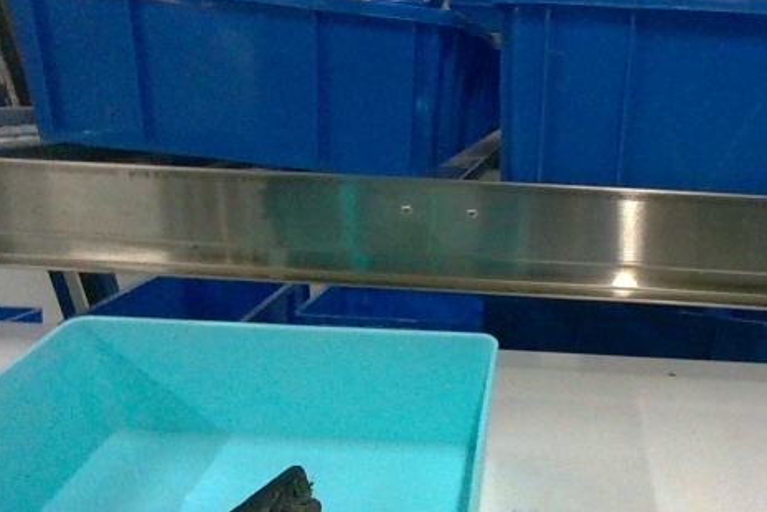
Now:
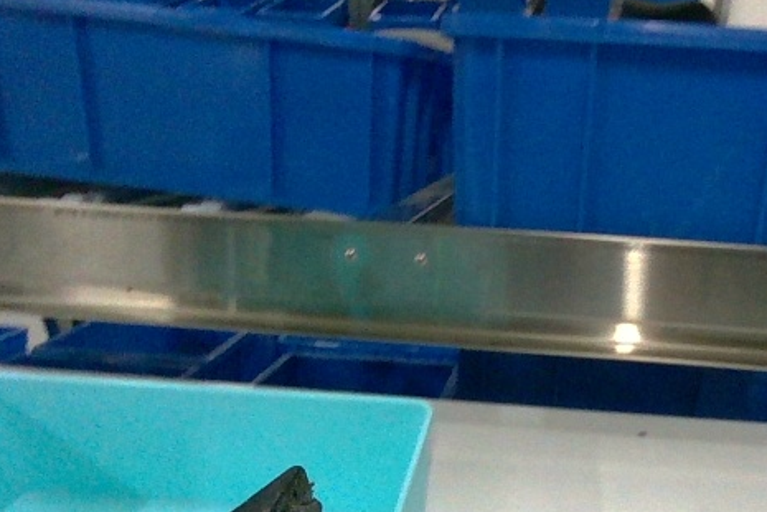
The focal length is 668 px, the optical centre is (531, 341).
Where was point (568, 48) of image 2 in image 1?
[609, 15]
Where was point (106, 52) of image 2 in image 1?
[159, 24]
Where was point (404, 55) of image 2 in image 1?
[445, 24]
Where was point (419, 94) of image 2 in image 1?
[454, 64]
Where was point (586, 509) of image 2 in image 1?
[628, 437]
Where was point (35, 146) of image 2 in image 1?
[89, 116]
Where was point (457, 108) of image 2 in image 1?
[505, 71]
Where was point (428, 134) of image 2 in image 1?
[459, 102]
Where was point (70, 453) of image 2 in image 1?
[160, 391]
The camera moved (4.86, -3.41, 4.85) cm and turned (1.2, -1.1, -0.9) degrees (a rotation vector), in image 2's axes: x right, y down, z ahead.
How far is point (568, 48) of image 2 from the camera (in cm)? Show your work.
Match in image 1: (609, 15)
Lens distortion: small
Without the rotation = (609, 15) rotated by (-1.2, 1.1, 0.9) degrees = (626, 33)
Shift in x = 626 - 568 = 58 px
Pixels from centre = 626 - 531 = 95 px
Depth = (focal length × move right - pixels from centre × move ahead) / shift = (668 × 4.86 - 95 × 4.85) / 58 = (3246.48 - 460.75) / 58 = 2785.73 / 58 = 48.0 cm
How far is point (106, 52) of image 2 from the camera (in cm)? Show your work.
Match in image 1: (159, 24)
Lens distortion: small
Without the rotation = (159, 24) rotated by (-1.2, 1.1, 0.9) degrees = (184, 39)
Shift in x = 184 - 106 = 78 px
Pixels from centre = 184 - 531 = -347 px
Depth = (focal length × move right - pixels from centre × move ahead) / shift = (668 × 4.86 - (-347) × 4.85) / 78 = (3246.48 - (-1682.95)) / 78 = 4929.43 / 78 = 63.2 cm
